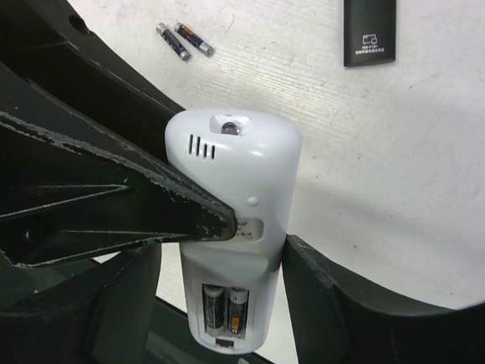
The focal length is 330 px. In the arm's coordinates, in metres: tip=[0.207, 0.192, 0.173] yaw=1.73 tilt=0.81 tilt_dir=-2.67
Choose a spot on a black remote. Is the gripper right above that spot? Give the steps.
Black remote: at (370, 31)
Going straight down, the gripper lands at: (220, 240)
Error right in the picture ~ 0.073 m
Error up in the picture ~ 0.139 m
Picture right, in the arm's axes = (cos(yaw), sin(yaw)) = (cos(1.73), sin(1.73)) = (-0.159, 0.987)
Picture up, in the arm's axes = (-sin(yaw), cos(yaw)) = (-0.987, -0.159)
Move = error right * picture right + error up * picture up = 0.073 * (-0.159, 0.987) + 0.139 * (-0.987, -0.159) = (-0.149, 0.050) m
Goal = tip + move = (0.207, 0.192) + (-0.149, 0.050) = (0.058, 0.242) m
Length of the move = sqrt((-0.149)**2 + 0.050**2) = 0.157 m
Lined up (within 0.02 m)? 0.157 >= 0.02, so no
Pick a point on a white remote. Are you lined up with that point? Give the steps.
White remote: at (232, 178)
Going straight down, the gripper lands at: (220, 240)
Error right in the picture ~ 0.018 m
Error up in the picture ~ 0.030 m
Picture right, in the arm's axes = (cos(yaw), sin(yaw)) = (cos(1.73), sin(1.73)) = (-0.159, 0.987)
Picture up, in the arm's axes = (-sin(yaw), cos(yaw)) = (-0.987, -0.159)
Move = error right * picture right + error up * picture up = 0.018 * (-0.159, 0.987) + 0.030 * (-0.987, -0.159) = (-0.032, 0.013) m
Goal = tip + move = (0.207, 0.192) + (-0.032, 0.013) = (0.175, 0.205) m
Length of the move = sqrt((-0.032)**2 + 0.013**2) = 0.035 m
Lined up (within 0.02 m)? 0.035 >= 0.02, so no
